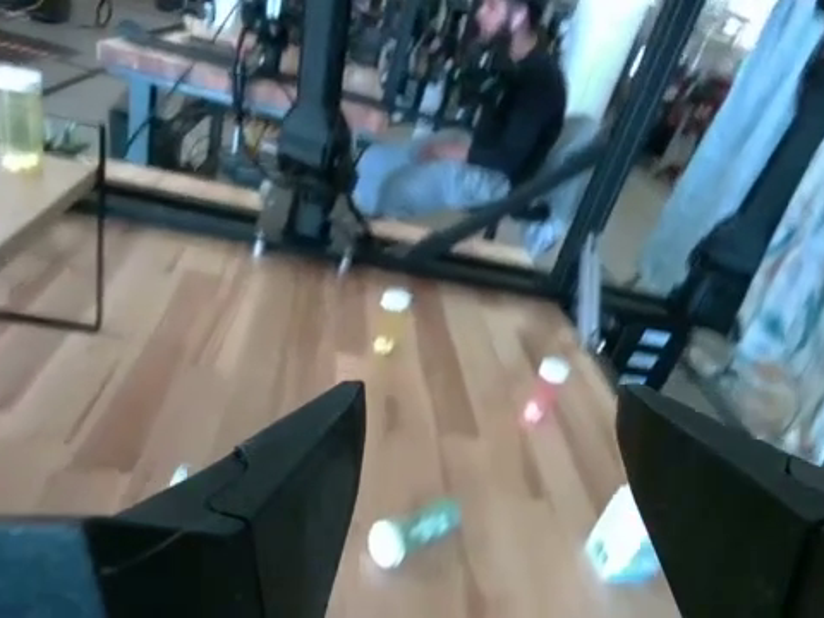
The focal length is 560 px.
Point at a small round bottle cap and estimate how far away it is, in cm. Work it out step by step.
Pixel: (385, 534)
Edges: (383, 520), (389, 568)
Apparent span = sqrt((389 - 383)^2 + (568 - 520)^2) = 48 px
Real span: about 3.0 cm
Depth = focal length * real span / apparent span = 560 * 3.0 / 48 = 35.0 cm
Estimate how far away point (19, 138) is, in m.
0.359
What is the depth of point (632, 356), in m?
0.862
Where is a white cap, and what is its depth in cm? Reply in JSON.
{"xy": [11, 78], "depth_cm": 34.4}
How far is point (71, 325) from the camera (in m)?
0.474
